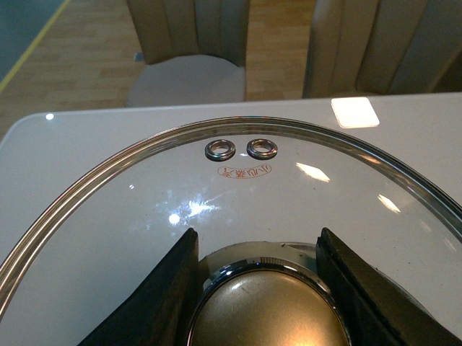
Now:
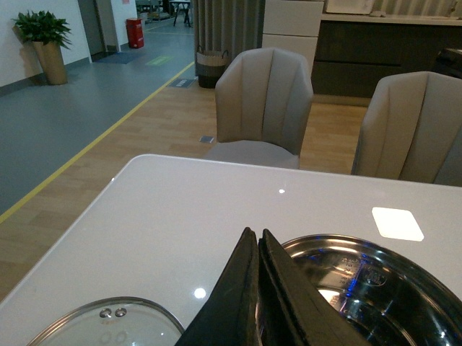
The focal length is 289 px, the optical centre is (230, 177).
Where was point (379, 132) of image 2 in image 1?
[334, 28]
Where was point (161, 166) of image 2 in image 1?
[62, 127]
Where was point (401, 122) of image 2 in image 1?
[359, 11]
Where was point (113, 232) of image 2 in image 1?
out of view
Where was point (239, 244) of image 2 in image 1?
on the gripper
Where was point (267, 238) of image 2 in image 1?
on the gripper
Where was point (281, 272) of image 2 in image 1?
on the gripper
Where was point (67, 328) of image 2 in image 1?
out of view
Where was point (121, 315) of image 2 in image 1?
out of view
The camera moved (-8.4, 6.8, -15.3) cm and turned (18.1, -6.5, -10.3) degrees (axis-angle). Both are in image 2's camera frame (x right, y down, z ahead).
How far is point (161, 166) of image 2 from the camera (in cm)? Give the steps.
Same point in image 1: (62, 127)
Lens distortion: small
Without the rotation = (62, 127) rotated by (-18.1, 6.5, 10.3) degrees = (109, 194)
Shift in x = 109 - 161 = -52 px
Pixels from centre = 109 - 230 = -121 px
Depth = (focal length · move right - pixels from centre · move ahead) / shift = (289 · (-8.4) - (-121) · (-15.3)) / (-52) = (-2427.6 - 1851.3) / (-52) = -4278.9 / (-52) = 82.3 cm
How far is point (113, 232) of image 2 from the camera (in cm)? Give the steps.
Same point in image 1: out of view, so can't triangulate
Estimated depth ≈ 57.9 cm
